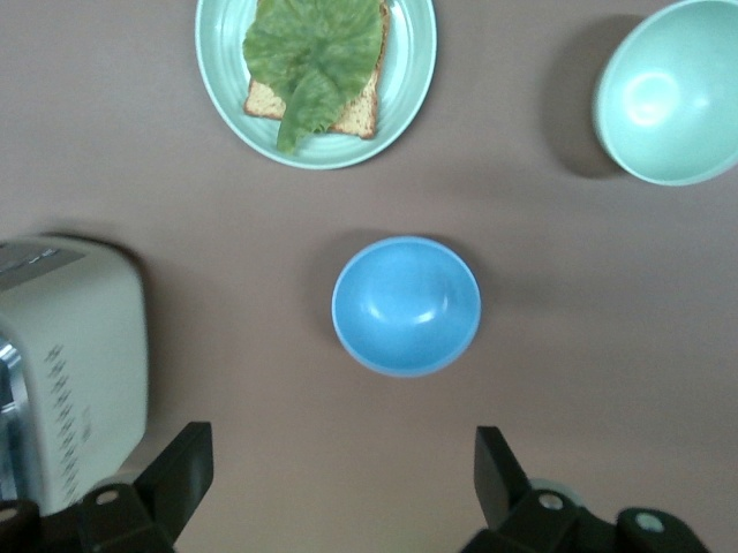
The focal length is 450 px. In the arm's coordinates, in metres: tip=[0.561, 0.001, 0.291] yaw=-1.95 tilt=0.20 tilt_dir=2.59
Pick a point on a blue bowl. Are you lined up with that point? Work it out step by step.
Blue bowl: at (406, 294)
Where the gripper would land: (371, 265)
Gap right in the picture ≈ 0.034 m
Gap up in the picture ≈ -0.034 m
Picture right, in the arm's axes = (cos(yaw), sin(yaw)) = (cos(-1.95), sin(-1.95)) = (-0.370, -0.929)
Picture up, in the arm's axes = (-sin(yaw), cos(yaw)) = (0.929, -0.370)
Move = gap right · picture right + gap up · picture up = 0.034 · (-0.370, -0.929) + (-0.034) · (0.929, -0.370) = (-0.044, -0.019) m
Goal = tip + move = (0.561, 0.001) + (-0.044, -0.019) = (0.517, -0.018) m
Length of the move = √((-0.044)² + (-0.019)²) = 0.048 m
Lined up (within 0.02 m)? 0.048 ≥ 0.02, so no
